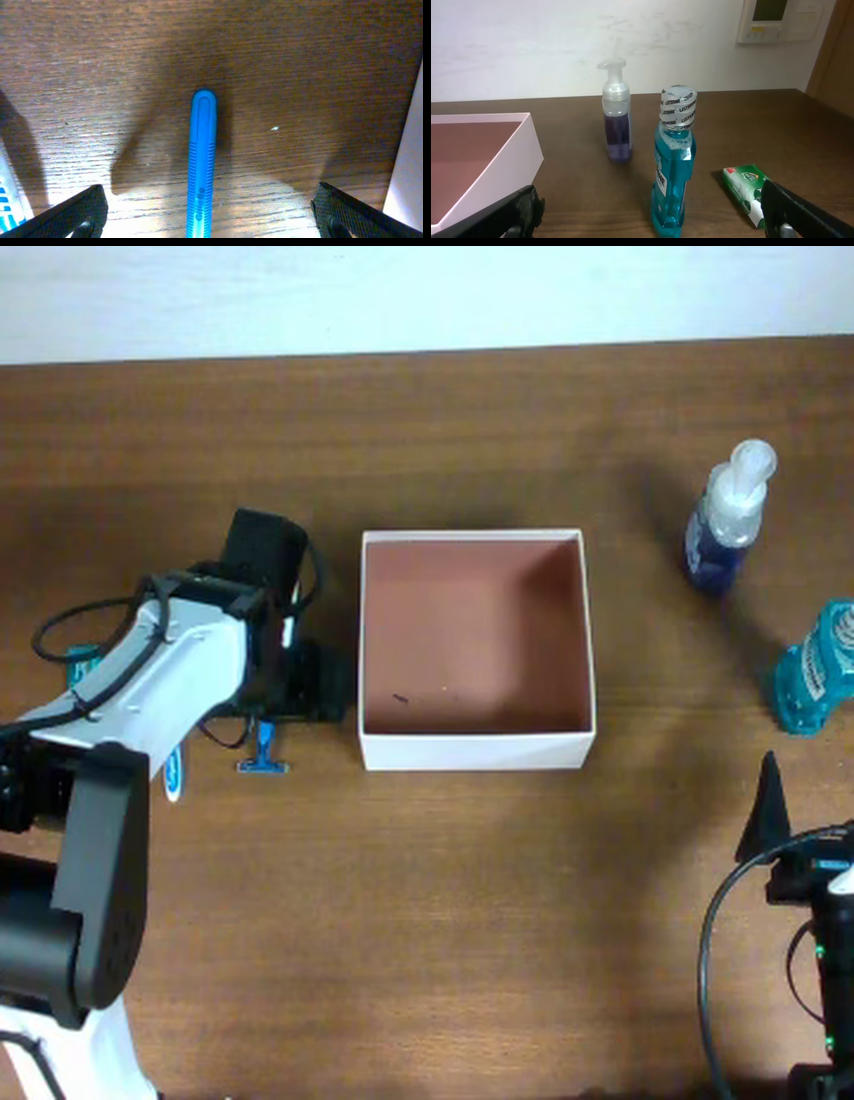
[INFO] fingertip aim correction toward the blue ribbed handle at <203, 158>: left: 0.3 cm, then up: 2.2 cm
